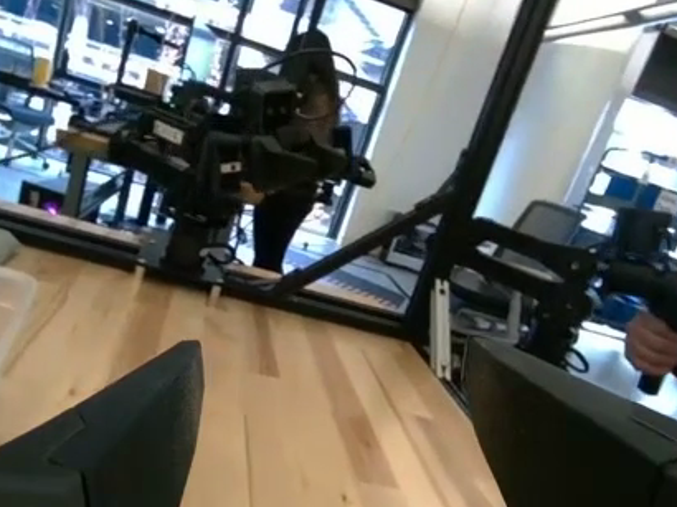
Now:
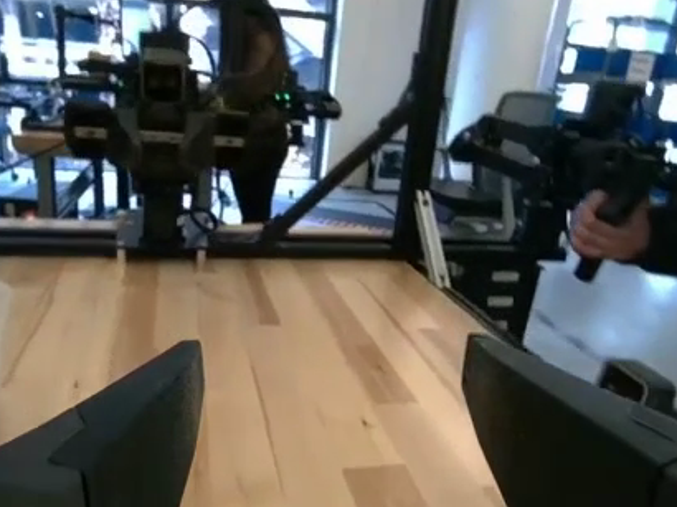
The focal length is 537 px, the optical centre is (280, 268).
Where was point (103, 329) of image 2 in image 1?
[107, 341]
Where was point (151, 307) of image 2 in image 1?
[157, 331]
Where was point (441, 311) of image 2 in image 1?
[437, 402]
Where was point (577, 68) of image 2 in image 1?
[607, 192]
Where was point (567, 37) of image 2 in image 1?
[602, 160]
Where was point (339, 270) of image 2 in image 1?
[345, 336]
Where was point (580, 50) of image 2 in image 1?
[613, 176]
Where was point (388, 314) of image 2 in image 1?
[385, 392]
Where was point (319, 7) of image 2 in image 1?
[373, 77]
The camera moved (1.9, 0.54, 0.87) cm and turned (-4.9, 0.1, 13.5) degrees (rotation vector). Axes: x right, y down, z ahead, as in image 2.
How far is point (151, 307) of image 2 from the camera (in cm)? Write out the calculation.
Match in image 1: (157, 331)
Lens distortion: small
Without the rotation = (157, 331) rotated by (4.9, -0.1, -13.5) degrees = (170, 312)
Shift in x = 170 - 151 = 19 px
Pixels from centre = 170 - 280 = -110 px
Depth = (focal length * move right - pixels from centre * move ahead) / shift = (537 * 1.9 - (-110) * 0.87) / 19 = (1020.3 - (-95.7)) / 19 = 1116 / 19 = 58.7 cm
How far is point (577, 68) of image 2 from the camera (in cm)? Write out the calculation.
Match in image 1: (607, 192)
Lens distortion: small
Without the rotation = (607, 192) rotated by (4.9, -0.1, -13.5) degrees = (580, 69)
Shift in x = 580 - 577 = 3 px, too small to triangulate
Depth: about 460.1 cm
